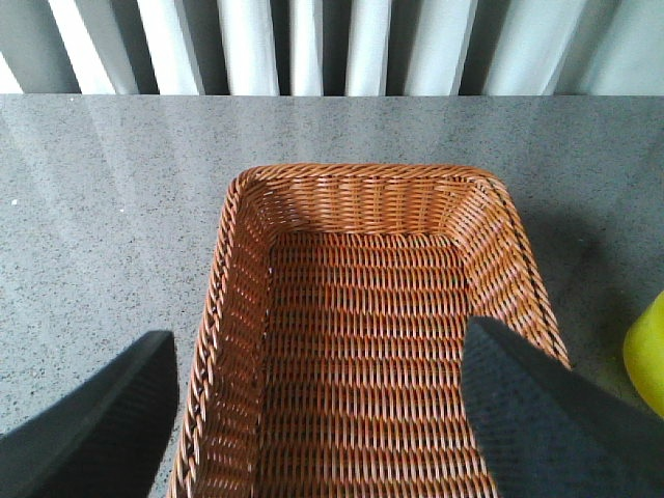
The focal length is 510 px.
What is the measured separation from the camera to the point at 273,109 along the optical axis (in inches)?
24.88

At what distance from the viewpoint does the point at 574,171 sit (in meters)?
0.55

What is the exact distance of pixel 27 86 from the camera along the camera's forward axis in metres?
0.63

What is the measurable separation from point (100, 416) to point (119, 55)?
630mm

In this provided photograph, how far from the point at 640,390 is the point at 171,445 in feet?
1.12

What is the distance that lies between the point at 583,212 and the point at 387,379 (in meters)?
0.28

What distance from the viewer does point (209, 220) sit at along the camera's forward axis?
1.649 ft

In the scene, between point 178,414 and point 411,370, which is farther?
point 411,370

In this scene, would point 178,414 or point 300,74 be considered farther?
point 300,74

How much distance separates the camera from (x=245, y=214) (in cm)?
43.8

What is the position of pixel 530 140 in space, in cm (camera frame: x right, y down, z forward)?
(22.9, -9.9, 59.0)

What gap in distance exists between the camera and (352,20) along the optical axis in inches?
23.45

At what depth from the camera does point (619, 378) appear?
1.289 ft

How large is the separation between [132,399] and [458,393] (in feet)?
1.07

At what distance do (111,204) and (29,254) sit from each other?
85mm

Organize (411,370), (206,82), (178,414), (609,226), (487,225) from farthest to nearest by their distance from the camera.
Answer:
1. (206,82)
2. (609,226)
3. (487,225)
4. (411,370)
5. (178,414)

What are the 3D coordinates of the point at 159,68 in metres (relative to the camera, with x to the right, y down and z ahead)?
(-0.213, -0.193, 0.628)

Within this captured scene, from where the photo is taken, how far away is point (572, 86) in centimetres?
68.2

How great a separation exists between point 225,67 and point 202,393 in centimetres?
46.8

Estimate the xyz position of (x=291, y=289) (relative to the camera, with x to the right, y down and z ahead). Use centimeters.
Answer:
(-3.6, 5.5, 43.5)

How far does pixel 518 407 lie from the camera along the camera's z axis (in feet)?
0.29

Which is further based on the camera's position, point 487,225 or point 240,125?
point 240,125

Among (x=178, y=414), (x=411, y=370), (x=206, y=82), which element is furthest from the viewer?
(x=206, y=82)
